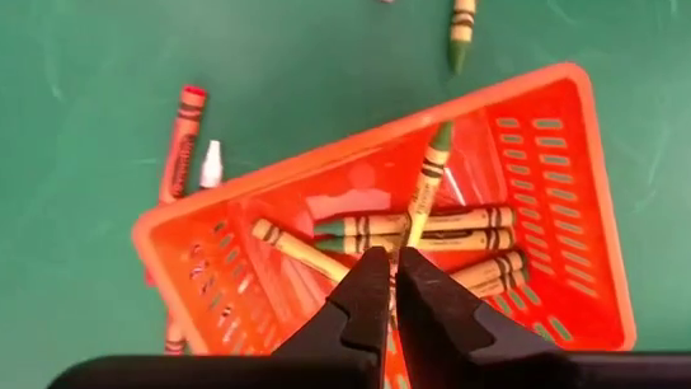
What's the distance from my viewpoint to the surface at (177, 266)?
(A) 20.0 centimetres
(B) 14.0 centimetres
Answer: B
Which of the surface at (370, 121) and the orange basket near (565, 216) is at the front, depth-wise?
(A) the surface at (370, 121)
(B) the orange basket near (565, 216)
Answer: B
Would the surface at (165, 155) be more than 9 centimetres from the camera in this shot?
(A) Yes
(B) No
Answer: A
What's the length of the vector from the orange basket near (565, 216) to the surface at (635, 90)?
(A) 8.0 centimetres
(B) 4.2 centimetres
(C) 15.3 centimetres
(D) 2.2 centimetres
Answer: A
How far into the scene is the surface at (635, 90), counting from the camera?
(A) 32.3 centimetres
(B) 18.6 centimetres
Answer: B
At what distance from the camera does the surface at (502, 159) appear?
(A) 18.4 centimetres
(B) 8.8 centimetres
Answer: A
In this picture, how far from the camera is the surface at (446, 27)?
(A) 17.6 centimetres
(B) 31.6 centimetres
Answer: A
